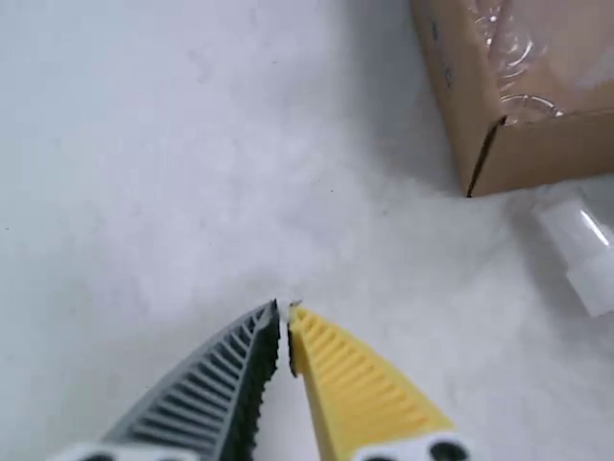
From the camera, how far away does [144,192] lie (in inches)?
7.54

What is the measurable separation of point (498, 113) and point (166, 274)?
13.4cm

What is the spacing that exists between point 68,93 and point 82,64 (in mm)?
18

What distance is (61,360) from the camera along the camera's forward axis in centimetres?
17.1

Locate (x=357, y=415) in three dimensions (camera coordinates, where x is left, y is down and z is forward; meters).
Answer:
(-0.010, 0.037, 0.089)

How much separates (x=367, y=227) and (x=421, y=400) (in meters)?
0.089

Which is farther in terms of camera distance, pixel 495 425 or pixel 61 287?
pixel 61 287

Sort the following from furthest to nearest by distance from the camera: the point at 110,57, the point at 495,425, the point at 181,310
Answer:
the point at 110,57 → the point at 181,310 → the point at 495,425

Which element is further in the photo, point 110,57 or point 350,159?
point 110,57

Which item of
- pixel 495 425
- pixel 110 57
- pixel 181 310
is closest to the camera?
pixel 495 425

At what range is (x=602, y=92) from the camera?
0.175 metres

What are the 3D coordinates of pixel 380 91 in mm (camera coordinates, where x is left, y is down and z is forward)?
(-32, -62, 192)

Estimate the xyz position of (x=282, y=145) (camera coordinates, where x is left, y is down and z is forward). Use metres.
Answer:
(0.011, -0.038, 0.190)

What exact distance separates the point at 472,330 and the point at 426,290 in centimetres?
2.1

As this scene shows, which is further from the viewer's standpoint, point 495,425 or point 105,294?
point 105,294

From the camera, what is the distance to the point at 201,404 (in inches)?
3.54

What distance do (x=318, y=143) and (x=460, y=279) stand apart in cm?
8.1

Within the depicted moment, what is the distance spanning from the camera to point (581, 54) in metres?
0.182

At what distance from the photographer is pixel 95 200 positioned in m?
0.194

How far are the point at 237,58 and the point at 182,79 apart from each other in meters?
0.028

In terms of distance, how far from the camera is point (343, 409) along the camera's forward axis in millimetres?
91

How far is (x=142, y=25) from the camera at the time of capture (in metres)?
0.225

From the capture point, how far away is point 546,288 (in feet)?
0.509
